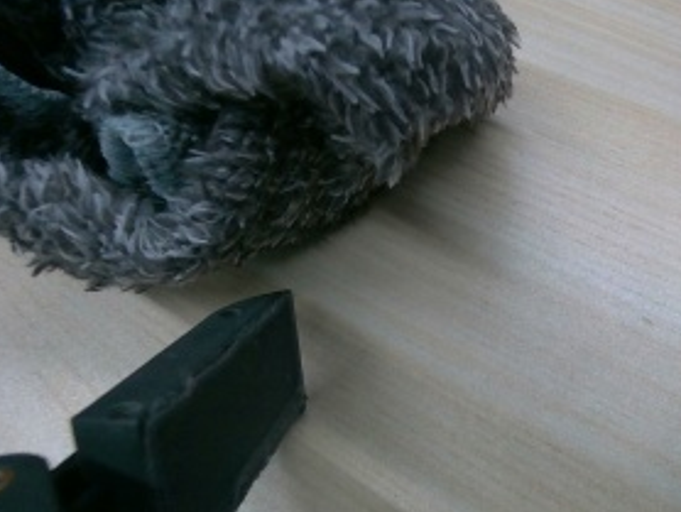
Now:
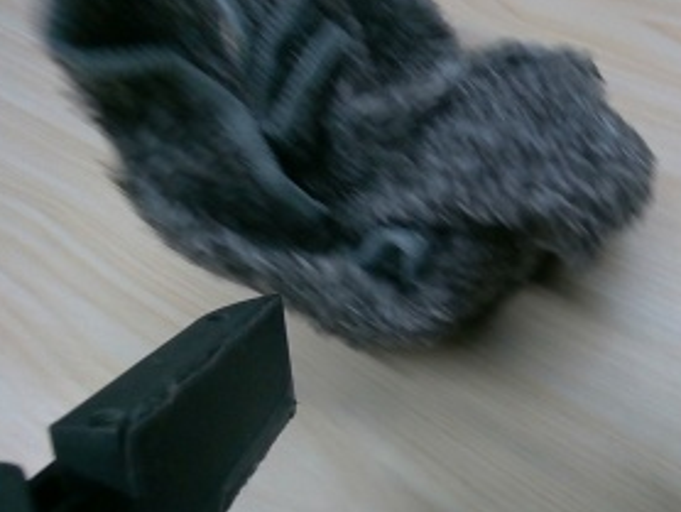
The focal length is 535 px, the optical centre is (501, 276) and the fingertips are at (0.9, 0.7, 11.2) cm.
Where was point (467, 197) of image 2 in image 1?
[196, 53]
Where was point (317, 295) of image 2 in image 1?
[15, 210]
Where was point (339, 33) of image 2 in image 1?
out of view
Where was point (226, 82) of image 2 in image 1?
out of view
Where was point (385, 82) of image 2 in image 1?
out of view
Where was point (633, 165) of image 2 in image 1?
[454, 13]
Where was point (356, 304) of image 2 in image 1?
[75, 224]
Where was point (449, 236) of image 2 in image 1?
[212, 126]
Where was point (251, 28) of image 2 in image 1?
out of view
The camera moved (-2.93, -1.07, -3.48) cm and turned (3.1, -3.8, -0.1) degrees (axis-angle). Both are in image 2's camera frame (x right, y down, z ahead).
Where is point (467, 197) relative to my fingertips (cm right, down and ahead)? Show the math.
Same point in image 1: (196, 53)
Lens distortion: small
Corrected for the turn = (196, 53) rotated by (-3.1, 3.8, 0.1) degrees = (247, 93)
Shift in x = 247 - 467 = -220 px
Pixels from centre = 247 - 501 = -254 px
Depth = (focal length * move right - pixels from centre * move ahead) / shift = (535 * (-2.93) - (-254) * (-3.48)) / (-220) = (-1567.55 - 883.92) / (-220) = -2451.47 / (-220) = 11.1 cm
Right of the camera = (x - centre x) * depth / focal length = (467 - 501) * 11.1 / 535 = -0.7 cm
Down from the camera = (y - centre y) * depth / focal length = (197 - 276) * 11.1 / 535 = -1.6 cm
From the fingertips = (right, down, depth) - fingertips = (-0.7, -1.6, 11.1) - (0.9, 0.7, 11.2) = (-1.6, -2.3, -0.1) cm
Between the fingers? no
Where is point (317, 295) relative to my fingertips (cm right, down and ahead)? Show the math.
Same point in image 1: (15, 210)
Lens distortion: small
Corrected for the turn = (15, 210) rotated by (-3.1, 3.8, 0.1) degrees = (78, 241)
Shift in x = 78 - 317 = -239 px
Pixels from centre = 78 - 501 = -423 px
Depth = (focal length * move right - pixels from centre * move ahead) / shift = (535 * (-2.93) - (-423) * (-3.48)) / (-239) = (-1567.55 - 1472.04) / (-239) = -3039.59 / (-239) = 12.7 cm
Right of the camera = (x - centre x) * depth / focal length = (317 - 501) * 12.7 / 535 = -4.4 cm
Down from the camera = (y - centre y) * depth / focal length = (295 - 276) * 12.7 / 535 = 0.5 cm
From the fingertips = (right, down, depth) - fingertips = (-4.4, 0.5, 12.7) - (0.9, 0.7, 11.2) = (-5.3, -0.2, 1.5) cm
Between the fingers? no
